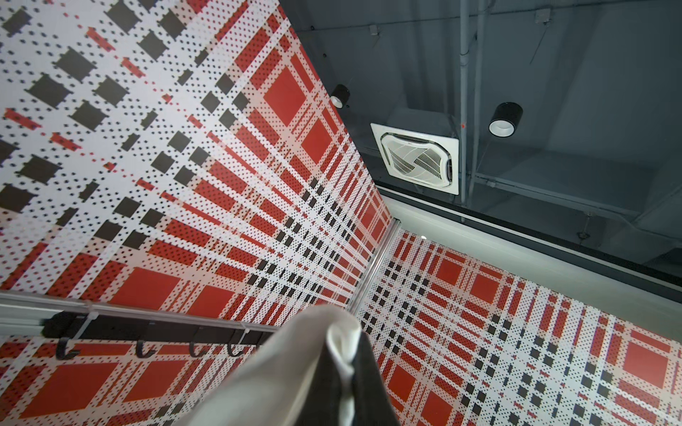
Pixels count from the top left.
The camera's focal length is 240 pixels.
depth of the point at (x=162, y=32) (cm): 28
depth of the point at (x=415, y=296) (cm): 86
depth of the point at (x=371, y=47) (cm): 269
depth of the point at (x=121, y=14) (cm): 25
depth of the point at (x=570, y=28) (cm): 174
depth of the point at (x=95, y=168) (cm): 27
